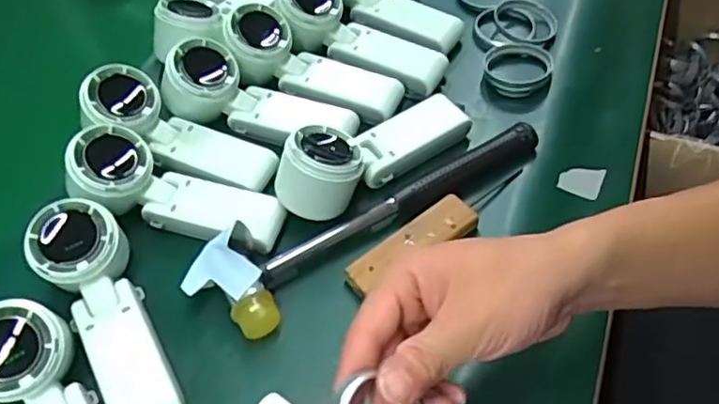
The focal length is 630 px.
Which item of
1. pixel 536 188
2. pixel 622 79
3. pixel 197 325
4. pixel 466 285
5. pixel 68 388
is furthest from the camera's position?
pixel 622 79

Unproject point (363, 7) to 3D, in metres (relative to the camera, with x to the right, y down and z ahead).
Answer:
(0.004, -0.181, 0.592)

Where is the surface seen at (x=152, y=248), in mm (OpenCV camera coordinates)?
(-154, 35, 474)

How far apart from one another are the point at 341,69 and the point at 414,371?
1.078 feet

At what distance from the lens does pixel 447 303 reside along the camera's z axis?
0.297 metres

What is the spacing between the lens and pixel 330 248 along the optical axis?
0.455m

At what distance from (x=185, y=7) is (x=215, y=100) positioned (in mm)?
104

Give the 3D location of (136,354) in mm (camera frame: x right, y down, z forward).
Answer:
(-142, 97, 403)

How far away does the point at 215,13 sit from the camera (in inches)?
22.06

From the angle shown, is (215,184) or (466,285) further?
(215,184)

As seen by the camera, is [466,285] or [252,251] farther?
[252,251]

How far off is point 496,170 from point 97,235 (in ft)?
0.966

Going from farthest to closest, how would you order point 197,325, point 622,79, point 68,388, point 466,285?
point 622,79 > point 197,325 > point 68,388 > point 466,285

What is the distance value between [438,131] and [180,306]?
0.789 feet

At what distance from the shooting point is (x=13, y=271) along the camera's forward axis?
46.9 centimetres

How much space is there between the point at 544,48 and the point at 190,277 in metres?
0.364

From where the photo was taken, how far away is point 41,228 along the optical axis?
420 millimetres

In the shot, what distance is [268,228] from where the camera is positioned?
0.458 m

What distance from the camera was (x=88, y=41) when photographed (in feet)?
3.484

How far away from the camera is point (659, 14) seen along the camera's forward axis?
0.621 metres

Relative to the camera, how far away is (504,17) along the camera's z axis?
0.601 meters

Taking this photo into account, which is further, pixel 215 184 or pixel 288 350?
pixel 215 184

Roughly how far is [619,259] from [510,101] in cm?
24.6
